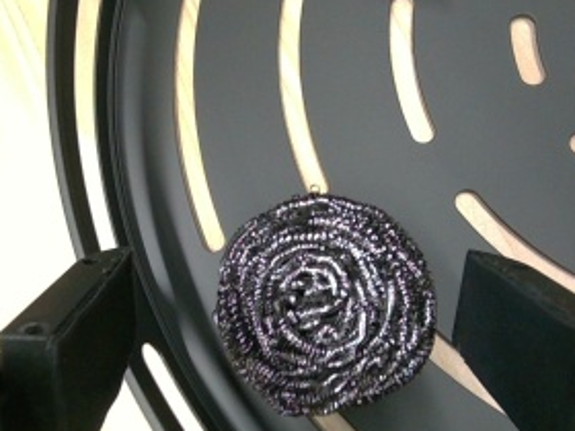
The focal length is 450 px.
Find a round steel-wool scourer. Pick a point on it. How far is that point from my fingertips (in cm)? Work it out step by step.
Where the fingertips would meet: at (286, 274), depth: about 11.2 cm
Round steel-wool scourer: at (327, 312), depth: about 10.7 cm
Ahead = object depth - fingertip depth = 10.7 - 11.2 = -0.5 cm
Right of the fingertips: about 0.9 cm
Down from the fingertips: about 0.9 cm
Total distance = sqrt(ahead^2 + right^2 + down^2) = sqrt((-0.5)^2 + 0.9^2 + 0.9^2) = 1.4 cm
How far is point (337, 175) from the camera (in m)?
0.152
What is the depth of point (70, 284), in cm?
8.1
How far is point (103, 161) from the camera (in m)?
0.167
